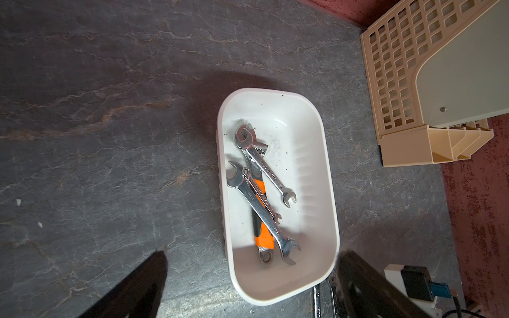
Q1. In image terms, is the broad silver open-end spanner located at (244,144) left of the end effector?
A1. Yes

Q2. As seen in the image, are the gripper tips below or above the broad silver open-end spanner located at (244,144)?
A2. Below

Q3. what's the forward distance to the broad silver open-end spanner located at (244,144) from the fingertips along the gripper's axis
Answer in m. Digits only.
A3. 0.185

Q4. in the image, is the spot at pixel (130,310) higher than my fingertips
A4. No

